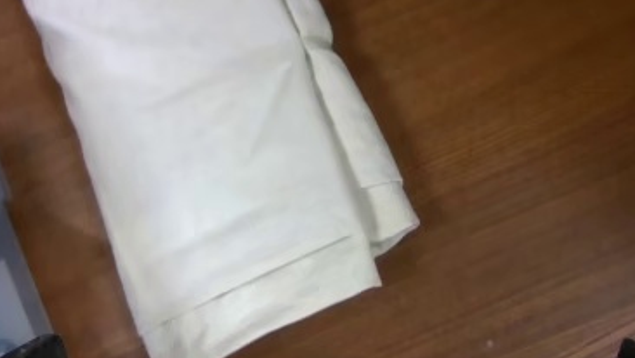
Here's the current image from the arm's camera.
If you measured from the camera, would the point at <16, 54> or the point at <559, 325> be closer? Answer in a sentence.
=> That would be the point at <559, 325>.
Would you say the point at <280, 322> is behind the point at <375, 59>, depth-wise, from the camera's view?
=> no
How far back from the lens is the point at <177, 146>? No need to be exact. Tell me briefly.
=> 0.34 metres from the camera.
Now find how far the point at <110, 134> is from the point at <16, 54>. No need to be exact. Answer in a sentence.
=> That's roughly 0.13 metres.
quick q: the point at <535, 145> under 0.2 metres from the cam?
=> no
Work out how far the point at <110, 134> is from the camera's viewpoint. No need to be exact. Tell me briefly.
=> 0.35 metres or so.
